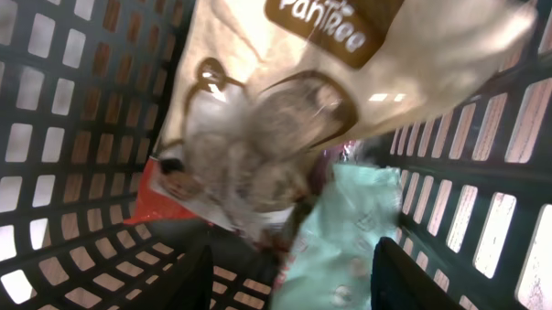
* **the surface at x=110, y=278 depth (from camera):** 210mm
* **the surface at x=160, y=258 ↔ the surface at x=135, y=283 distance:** 33mm
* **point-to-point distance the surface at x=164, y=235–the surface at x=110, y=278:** 60mm
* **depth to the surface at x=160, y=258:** 241mm
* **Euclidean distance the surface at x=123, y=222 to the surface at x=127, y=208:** 13mm
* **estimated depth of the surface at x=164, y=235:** 265mm
